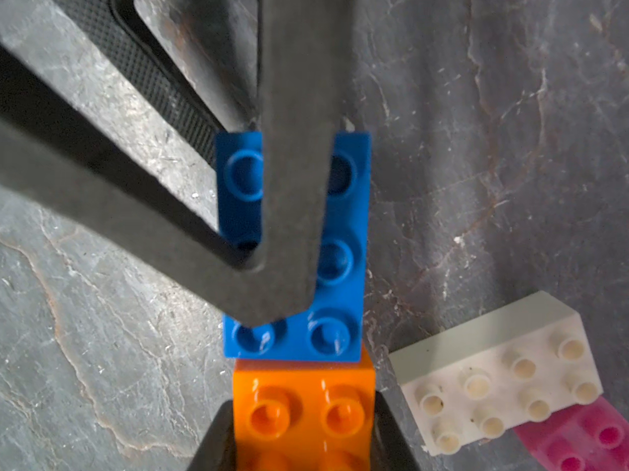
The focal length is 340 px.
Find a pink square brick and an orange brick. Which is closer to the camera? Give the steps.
Pink square brick: at (586, 445), depth ~ 12.5 cm
Orange brick: at (303, 405), depth ~ 7.8 cm
Depths: 7.8 < 12.5
Closer: orange brick
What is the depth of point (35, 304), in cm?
14.2
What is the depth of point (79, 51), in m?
0.120
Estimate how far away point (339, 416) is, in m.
0.080
